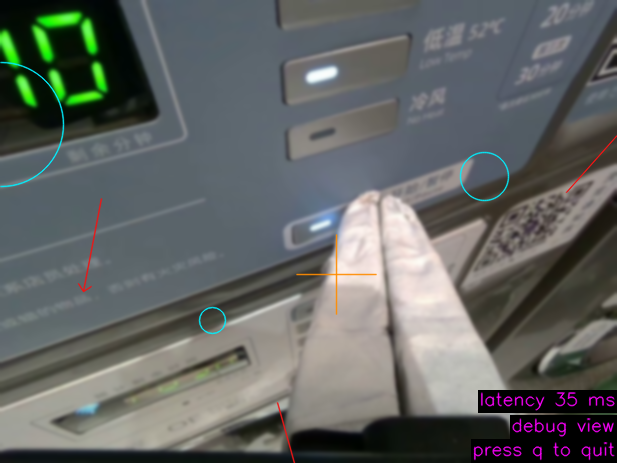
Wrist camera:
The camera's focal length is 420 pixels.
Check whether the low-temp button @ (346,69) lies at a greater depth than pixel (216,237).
no
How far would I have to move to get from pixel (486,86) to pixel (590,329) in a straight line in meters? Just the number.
0.480
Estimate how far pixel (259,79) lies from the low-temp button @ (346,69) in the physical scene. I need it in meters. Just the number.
0.018
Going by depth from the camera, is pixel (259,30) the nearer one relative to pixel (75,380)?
yes
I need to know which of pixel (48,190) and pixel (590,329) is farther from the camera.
pixel (590,329)
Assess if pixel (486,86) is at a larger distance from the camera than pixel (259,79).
yes
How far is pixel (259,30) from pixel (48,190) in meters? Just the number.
0.047
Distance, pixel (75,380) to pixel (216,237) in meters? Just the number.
0.076
